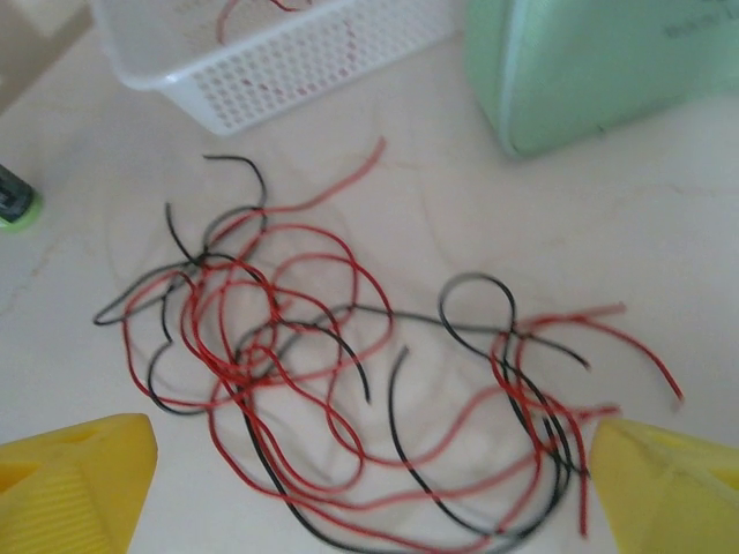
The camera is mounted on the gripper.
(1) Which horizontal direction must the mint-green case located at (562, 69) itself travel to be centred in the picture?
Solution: Left
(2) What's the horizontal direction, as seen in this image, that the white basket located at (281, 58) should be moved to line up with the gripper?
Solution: Right
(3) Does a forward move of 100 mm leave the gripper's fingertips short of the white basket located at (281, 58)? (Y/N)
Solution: Y
